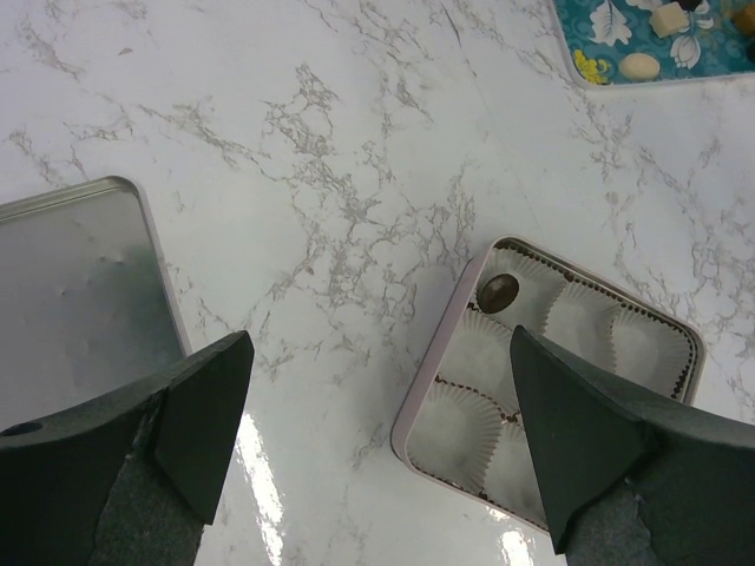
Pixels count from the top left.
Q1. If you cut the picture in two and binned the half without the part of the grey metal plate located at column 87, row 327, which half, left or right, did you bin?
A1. right

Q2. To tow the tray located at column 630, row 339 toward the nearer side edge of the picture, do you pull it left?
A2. no

